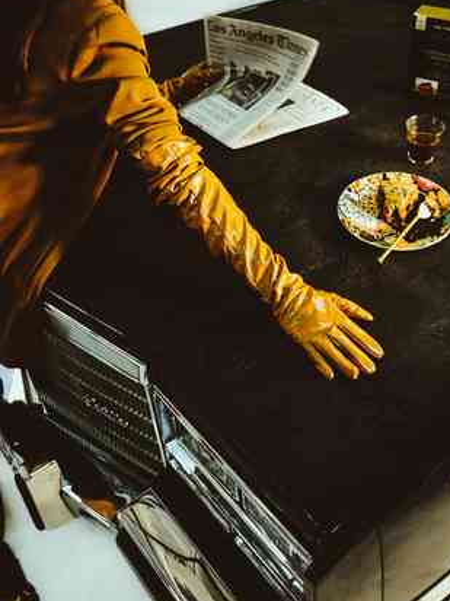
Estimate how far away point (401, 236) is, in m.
1.187
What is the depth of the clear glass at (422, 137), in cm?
136.8
